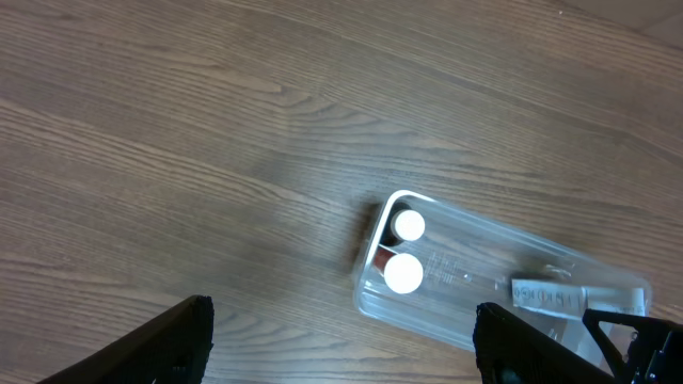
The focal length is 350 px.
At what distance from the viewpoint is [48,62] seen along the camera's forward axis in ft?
1.316

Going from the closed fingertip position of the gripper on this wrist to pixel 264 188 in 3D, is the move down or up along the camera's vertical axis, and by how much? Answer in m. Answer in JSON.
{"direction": "up", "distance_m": 0.040}

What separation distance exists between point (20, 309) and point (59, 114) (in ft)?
0.735

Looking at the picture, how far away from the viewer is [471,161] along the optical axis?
0.465 m

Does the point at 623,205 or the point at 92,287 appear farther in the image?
the point at 623,205

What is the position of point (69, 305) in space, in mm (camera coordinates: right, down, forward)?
(-311, 128, 389)

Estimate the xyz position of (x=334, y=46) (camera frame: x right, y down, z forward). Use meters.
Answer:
(-0.012, -0.191, 0.449)

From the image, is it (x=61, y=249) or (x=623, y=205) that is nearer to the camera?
(x=61, y=249)

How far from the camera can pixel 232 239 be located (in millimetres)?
417

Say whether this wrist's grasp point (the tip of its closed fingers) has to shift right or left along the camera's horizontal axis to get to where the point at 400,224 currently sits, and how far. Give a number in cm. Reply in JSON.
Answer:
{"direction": "right", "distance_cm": 5.5}

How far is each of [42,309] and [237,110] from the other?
315 mm

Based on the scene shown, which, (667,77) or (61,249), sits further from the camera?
(667,77)

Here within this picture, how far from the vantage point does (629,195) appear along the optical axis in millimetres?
494

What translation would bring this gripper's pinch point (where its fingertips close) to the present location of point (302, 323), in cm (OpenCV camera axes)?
(-4.9, 12.6, 32.8)

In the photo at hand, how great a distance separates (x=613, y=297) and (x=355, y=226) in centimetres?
29.8

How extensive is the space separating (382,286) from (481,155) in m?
0.220

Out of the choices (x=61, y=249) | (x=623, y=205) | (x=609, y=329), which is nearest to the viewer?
(x=609, y=329)

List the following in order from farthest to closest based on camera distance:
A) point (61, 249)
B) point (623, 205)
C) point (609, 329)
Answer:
point (623, 205)
point (61, 249)
point (609, 329)

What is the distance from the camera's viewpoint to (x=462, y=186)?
461 millimetres

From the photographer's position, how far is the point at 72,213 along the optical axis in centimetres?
39.5

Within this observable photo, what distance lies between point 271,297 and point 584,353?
1.415ft

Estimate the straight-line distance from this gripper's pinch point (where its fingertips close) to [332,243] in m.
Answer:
0.339

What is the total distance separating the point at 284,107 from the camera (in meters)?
0.435

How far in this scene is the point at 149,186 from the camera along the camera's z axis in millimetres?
408

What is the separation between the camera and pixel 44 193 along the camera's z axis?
392 millimetres

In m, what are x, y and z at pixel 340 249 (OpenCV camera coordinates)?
(-0.003, 0.070, 0.434)

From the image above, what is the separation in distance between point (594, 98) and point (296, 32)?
1.421ft
